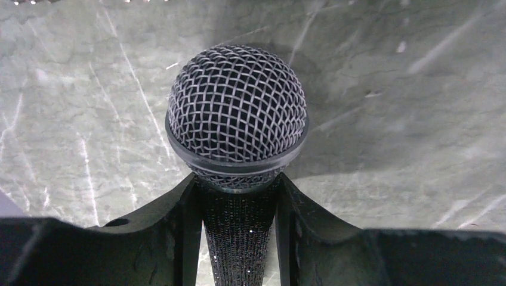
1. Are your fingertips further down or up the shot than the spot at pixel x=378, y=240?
up
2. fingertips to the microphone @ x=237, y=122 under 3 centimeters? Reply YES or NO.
NO
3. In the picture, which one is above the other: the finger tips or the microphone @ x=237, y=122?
the microphone @ x=237, y=122
